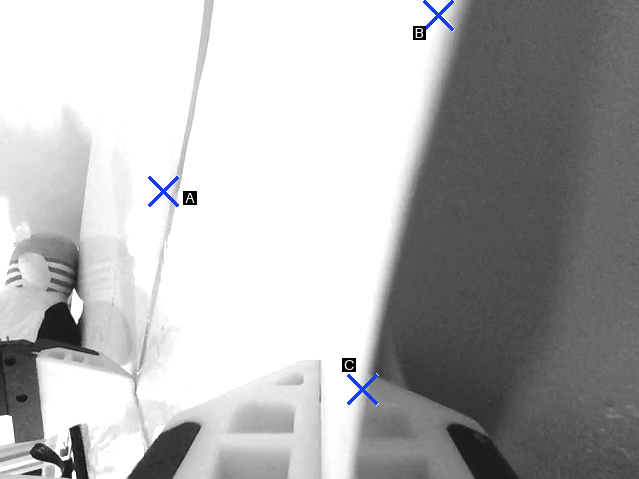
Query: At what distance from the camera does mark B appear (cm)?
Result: 8.5 centimeters.
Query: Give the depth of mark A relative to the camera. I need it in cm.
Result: 23.6 centimeters.
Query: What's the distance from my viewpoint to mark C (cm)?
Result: 7.5 centimeters.
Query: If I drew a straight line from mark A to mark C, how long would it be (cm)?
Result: 19.9 centimeters.
